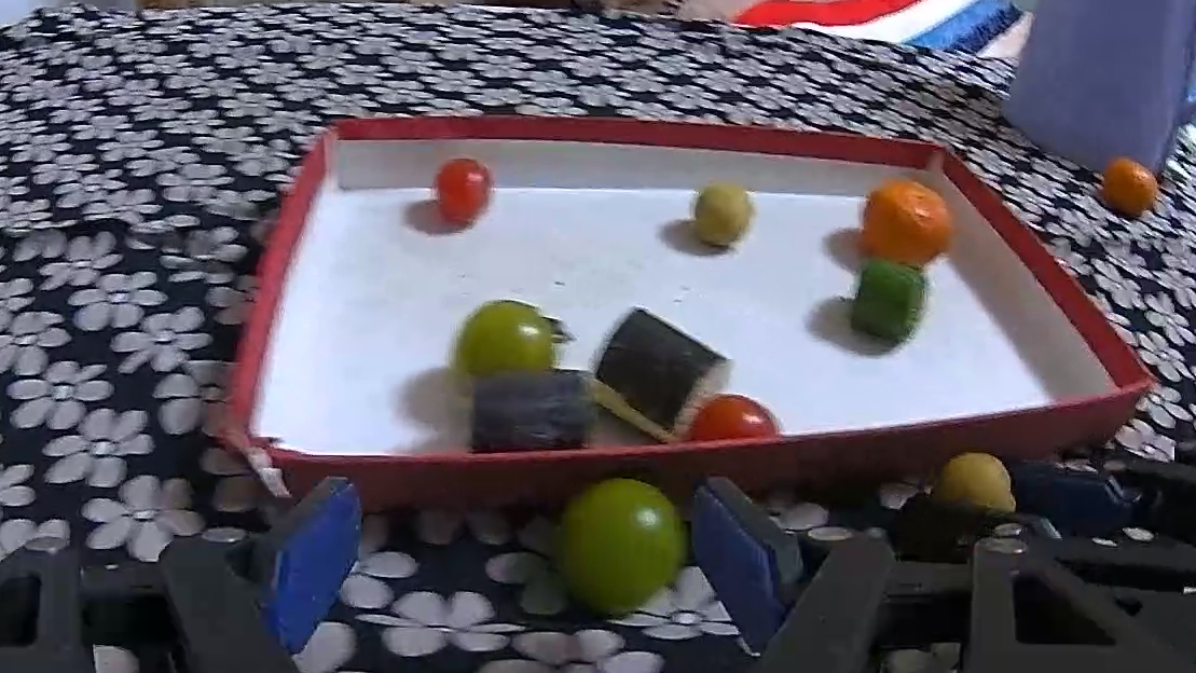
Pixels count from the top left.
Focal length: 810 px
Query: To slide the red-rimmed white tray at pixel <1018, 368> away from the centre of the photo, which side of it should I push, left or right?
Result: left
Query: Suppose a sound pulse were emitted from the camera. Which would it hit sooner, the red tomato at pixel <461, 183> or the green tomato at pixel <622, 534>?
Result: the green tomato
